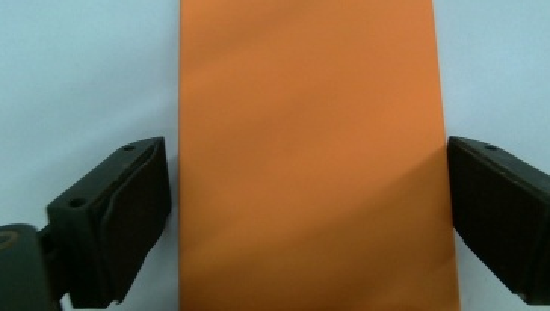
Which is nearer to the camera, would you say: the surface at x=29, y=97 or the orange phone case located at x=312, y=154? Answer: The orange phone case located at x=312, y=154
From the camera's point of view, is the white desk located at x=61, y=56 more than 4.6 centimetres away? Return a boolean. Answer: True
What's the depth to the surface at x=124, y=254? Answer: Approx. 6.6 centimetres
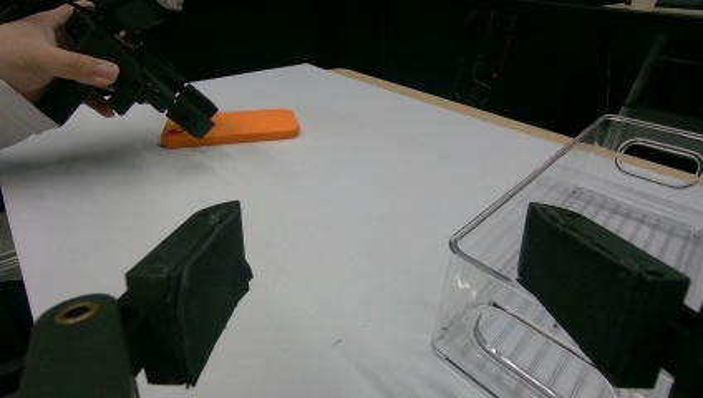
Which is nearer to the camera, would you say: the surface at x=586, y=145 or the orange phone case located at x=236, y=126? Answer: The surface at x=586, y=145
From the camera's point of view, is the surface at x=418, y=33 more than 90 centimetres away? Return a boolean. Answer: True
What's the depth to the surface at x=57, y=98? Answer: Approx. 30.4 centimetres
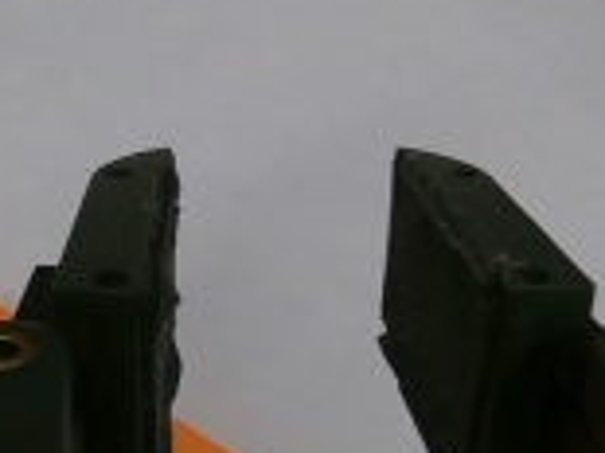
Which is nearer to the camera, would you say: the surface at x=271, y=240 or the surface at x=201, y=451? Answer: The surface at x=201, y=451
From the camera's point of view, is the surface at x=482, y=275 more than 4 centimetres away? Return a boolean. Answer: True
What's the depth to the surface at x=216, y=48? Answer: Approx. 24.4 centimetres
